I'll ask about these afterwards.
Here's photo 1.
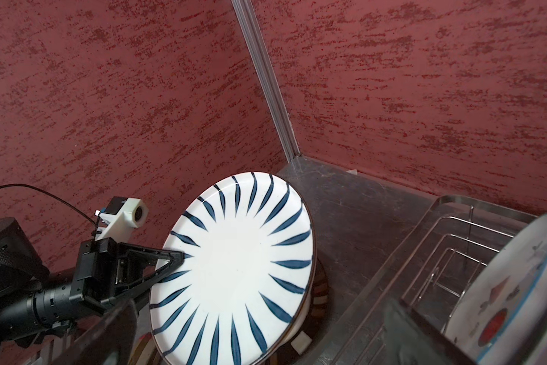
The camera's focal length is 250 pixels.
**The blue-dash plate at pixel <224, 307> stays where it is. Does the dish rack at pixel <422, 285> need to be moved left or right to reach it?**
left

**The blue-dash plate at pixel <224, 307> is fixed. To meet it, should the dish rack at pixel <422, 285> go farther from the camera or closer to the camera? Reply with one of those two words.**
closer

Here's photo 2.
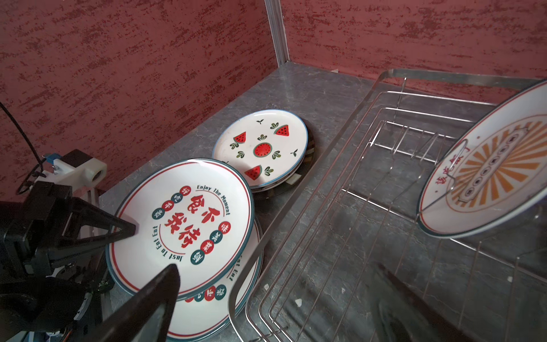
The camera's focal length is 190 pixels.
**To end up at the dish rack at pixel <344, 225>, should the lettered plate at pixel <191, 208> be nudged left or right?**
right

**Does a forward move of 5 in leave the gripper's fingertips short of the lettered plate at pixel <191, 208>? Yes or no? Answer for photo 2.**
yes

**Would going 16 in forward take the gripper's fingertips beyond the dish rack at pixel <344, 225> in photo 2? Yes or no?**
yes

